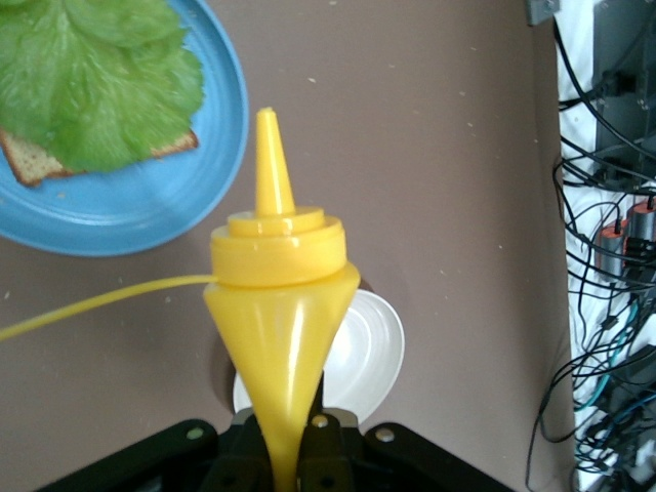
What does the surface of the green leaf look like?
Wrinkled with pale veins
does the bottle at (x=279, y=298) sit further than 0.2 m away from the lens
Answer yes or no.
no
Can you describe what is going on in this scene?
A black gripper is holding a yellow squeeze bottle above a brownish table. A blue plate with bread and lettuce sits at the upper left, and a small white dish is behind the bottle. A tangle of cables and electronics runs along the right side.
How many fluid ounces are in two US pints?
There are 32 US fluid ounces in two US pints.
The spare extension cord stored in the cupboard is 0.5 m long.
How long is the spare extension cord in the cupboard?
0.5 m
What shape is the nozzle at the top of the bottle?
It is a narrow cone that tapers toward the tip.
